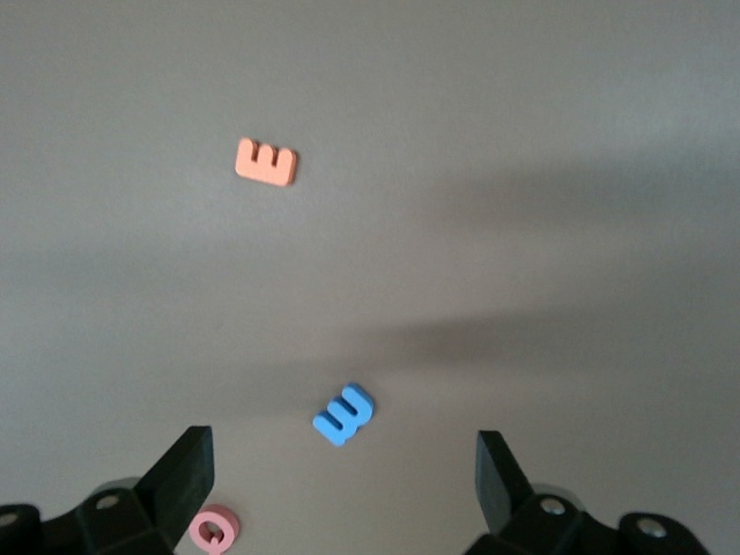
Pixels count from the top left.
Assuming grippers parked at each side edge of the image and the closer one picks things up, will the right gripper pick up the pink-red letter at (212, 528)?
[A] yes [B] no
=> B
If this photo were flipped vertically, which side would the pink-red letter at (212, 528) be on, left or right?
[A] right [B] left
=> B
